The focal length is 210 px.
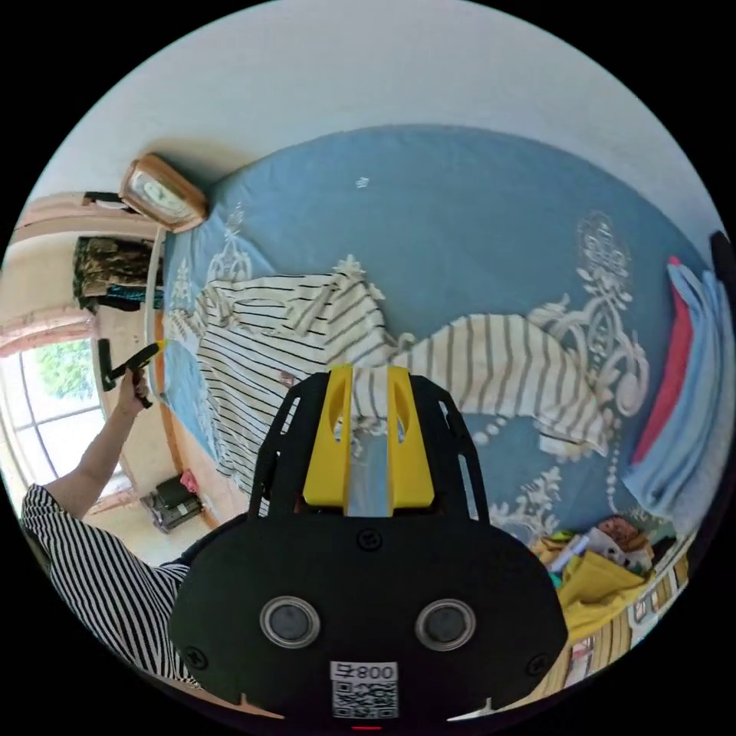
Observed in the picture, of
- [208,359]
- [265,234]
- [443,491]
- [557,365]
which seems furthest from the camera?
[208,359]

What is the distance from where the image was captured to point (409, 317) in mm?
272

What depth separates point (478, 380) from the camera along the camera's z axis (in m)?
0.243

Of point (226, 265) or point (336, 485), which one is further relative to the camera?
point (226, 265)

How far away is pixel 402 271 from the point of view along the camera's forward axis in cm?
26.4

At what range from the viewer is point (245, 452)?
489 millimetres

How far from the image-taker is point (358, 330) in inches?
11.91

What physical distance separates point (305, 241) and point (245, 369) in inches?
11.44

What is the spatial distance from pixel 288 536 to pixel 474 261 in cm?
29.9

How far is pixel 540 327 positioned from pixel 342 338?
271mm

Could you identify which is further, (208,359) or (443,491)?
(208,359)

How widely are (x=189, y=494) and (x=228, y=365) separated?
4.271 metres

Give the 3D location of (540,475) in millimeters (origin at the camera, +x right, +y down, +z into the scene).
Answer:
(246, 140, 221)

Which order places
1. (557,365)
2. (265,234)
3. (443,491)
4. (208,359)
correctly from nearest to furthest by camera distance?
(443,491) → (557,365) → (265,234) → (208,359)

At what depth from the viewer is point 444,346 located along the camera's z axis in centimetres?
25.7

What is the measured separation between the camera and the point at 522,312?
0.210 metres

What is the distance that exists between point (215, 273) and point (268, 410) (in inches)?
15.57

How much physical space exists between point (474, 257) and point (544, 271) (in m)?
0.092

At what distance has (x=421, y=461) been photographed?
7.0 centimetres

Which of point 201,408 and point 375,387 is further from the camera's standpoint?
point 201,408

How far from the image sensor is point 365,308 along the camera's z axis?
0.293m

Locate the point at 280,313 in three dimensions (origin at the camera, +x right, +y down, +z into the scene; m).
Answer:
(-0.152, -0.111, 0.359)

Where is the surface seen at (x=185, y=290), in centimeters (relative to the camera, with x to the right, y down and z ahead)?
(-61.2, -29.1, 54.1)
